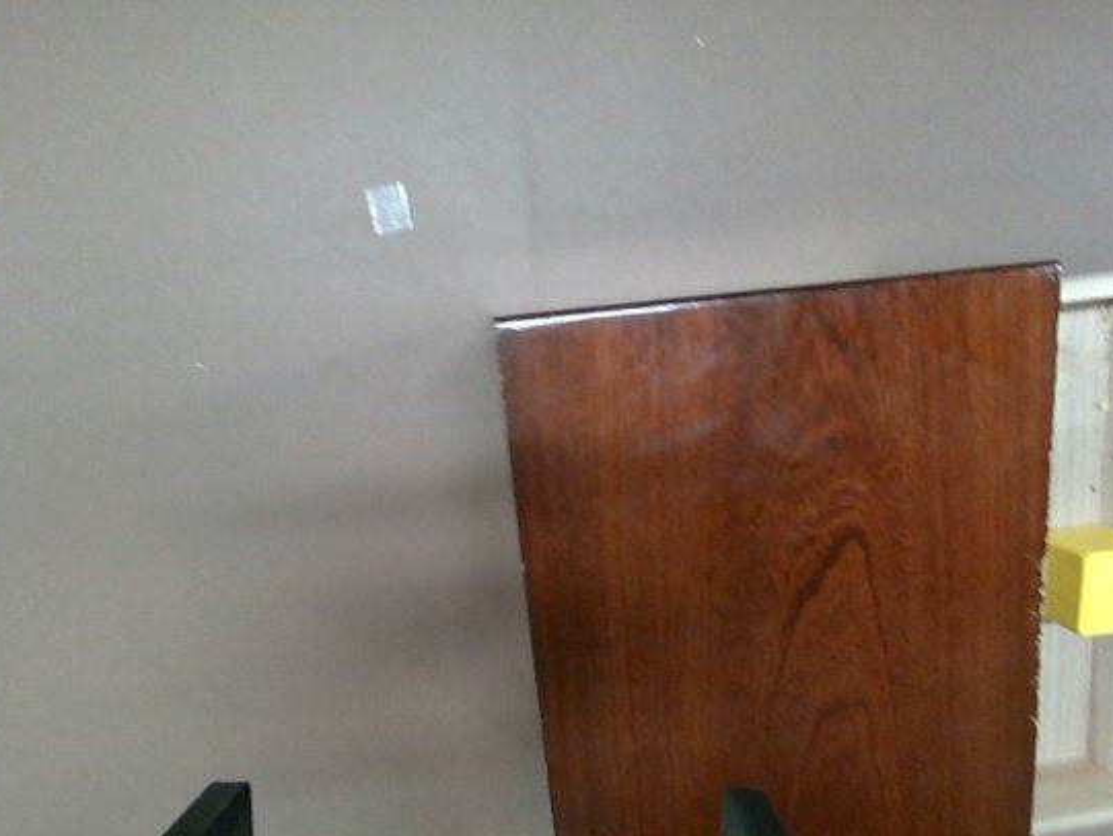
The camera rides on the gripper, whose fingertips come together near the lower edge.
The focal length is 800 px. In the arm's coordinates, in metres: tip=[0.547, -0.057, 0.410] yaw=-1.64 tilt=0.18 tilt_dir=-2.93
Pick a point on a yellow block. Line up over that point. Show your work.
Yellow block: pixel (1101, 571)
Where the gripper would land: (493, 439)
Error right in the picture ≈ 0.342 m
Error up in the picture ≈ -0.058 m
Picture right, in the arm's axes = (cos(yaw), sin(yaw)) = (cos(-1.64), sin(-1.64)) = (-0.069, -0.998)
Picture up, in the arm's axes = (-sin(yaw), cos(yaw)) = (0.998, -0.069)
Move = error right · picture right + error up · picture up = 0.342 · (-0.069, -0.998) + (-0.058) · (0.998, -0.069) = (-0.081, -0.337) m
Goal = tip + move = (0.547, -0.057) + (-0.081, -0.337) = (0.466, -0.394) m
Distance to move = √((-0.081)² + (-0.337)²) = 0.347 m
Already lined up (within 0.02 m)? 0.347 ≥ 0.02, so no
